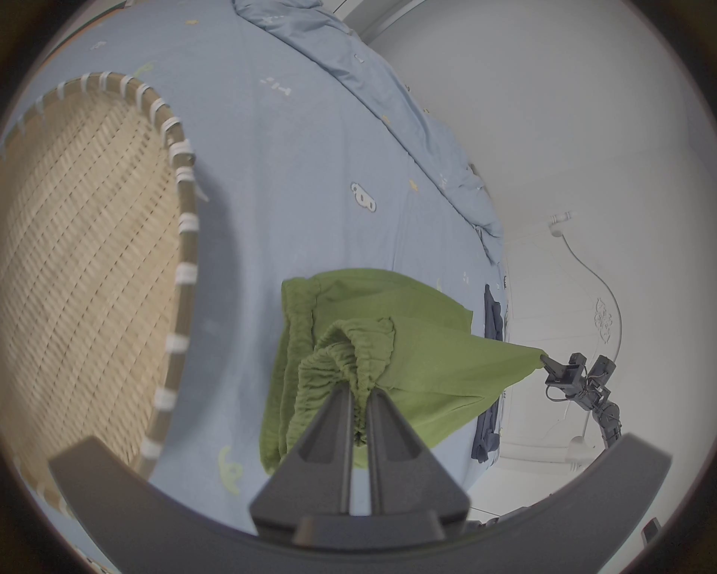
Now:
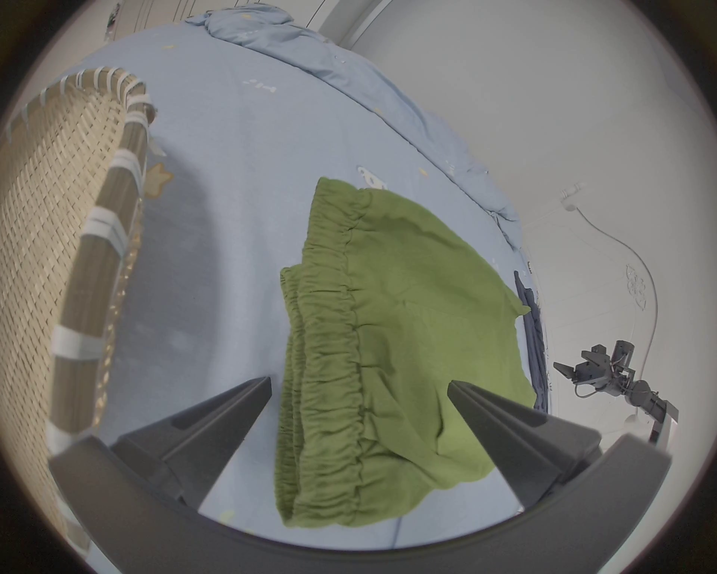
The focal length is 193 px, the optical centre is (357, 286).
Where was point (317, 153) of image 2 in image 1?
[319, 171]
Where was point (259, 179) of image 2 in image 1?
[268, 198]
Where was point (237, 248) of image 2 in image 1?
[250, 260]
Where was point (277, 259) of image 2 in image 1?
[279, 269]
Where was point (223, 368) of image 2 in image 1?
[238, 346]
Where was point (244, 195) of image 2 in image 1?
[256, 213]
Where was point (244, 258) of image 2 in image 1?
[255, 268]
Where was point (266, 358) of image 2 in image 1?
[266, 340]
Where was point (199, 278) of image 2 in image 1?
[222, 282]
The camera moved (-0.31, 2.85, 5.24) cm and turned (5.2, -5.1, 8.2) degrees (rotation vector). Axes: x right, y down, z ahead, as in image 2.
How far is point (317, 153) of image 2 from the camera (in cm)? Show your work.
Same point in image 1: (319, 171)
Lens distortion: too large to triangulate
Depth ≈ 18.7 cm
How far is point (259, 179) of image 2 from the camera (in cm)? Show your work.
Same point in image 1: (268, 198)
Lens distortion: too large to triangulate
Depth ≈ 13.6 cm
